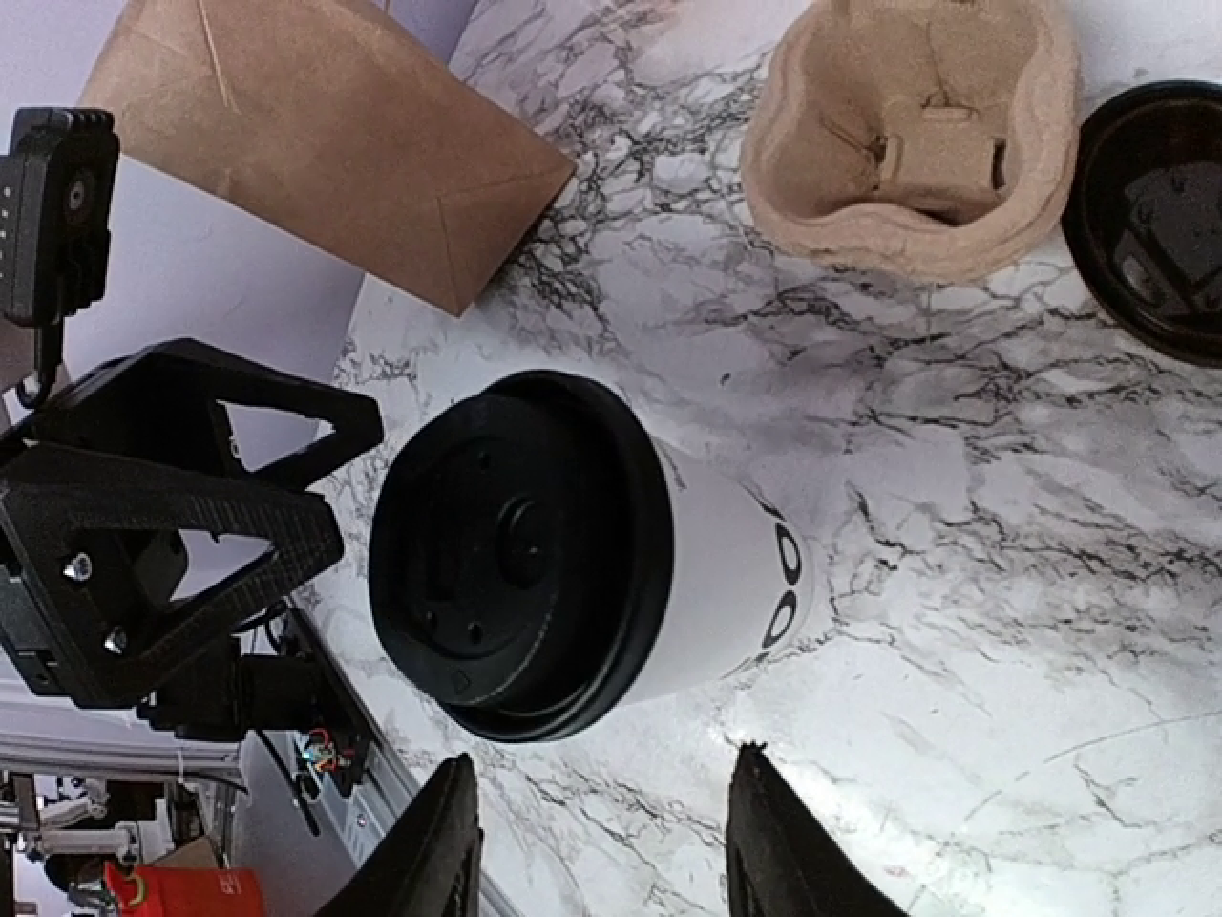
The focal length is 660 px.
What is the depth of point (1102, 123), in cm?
13.5
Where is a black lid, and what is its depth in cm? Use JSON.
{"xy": [524, 539], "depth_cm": 13.4}
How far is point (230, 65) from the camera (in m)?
0.242
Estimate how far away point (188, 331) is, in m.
0.535
